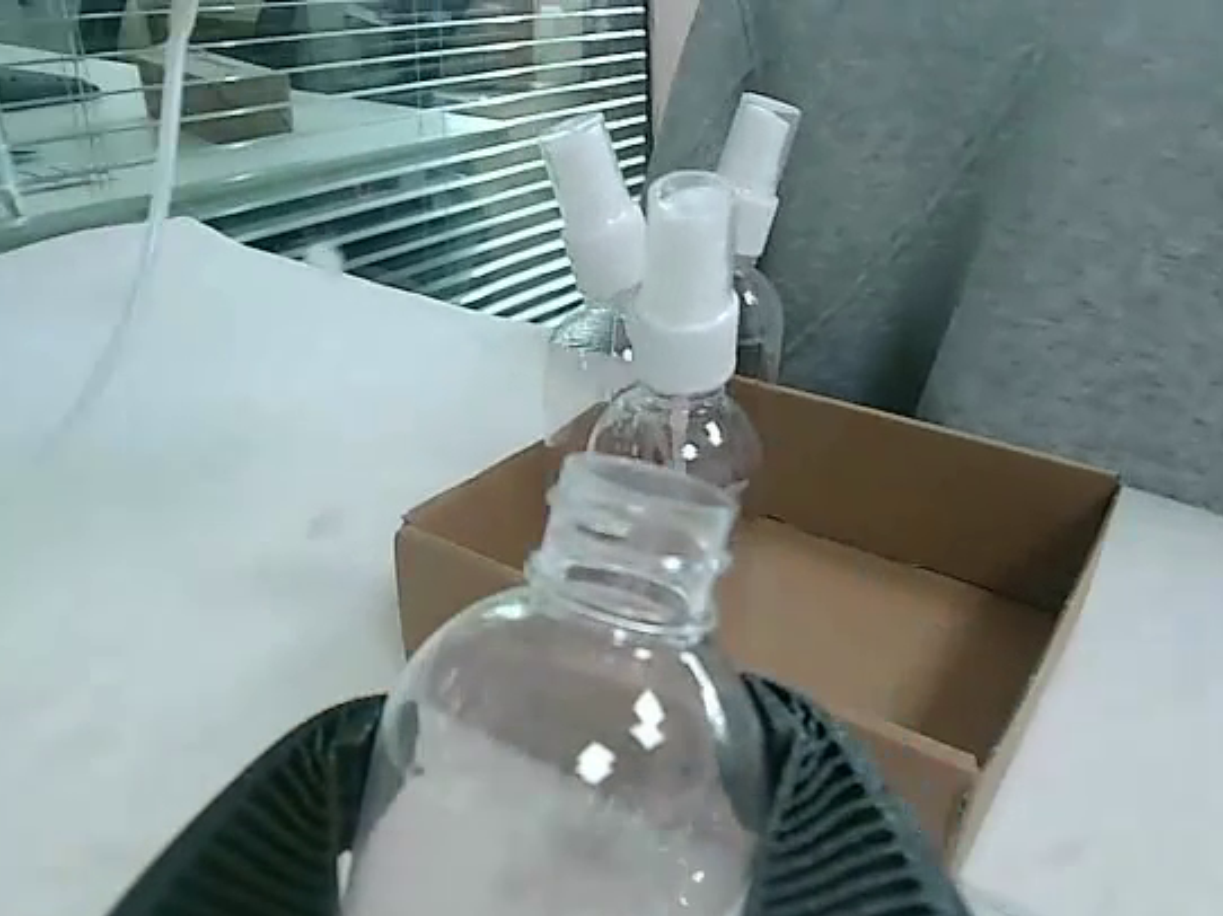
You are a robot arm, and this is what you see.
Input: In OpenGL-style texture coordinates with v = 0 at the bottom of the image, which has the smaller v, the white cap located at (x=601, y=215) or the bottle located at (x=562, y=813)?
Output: The bottle.
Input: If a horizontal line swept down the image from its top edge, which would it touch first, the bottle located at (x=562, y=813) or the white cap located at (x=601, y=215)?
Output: The white cap.
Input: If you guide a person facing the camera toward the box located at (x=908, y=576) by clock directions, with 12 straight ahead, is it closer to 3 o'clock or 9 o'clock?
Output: 9 o'clock.
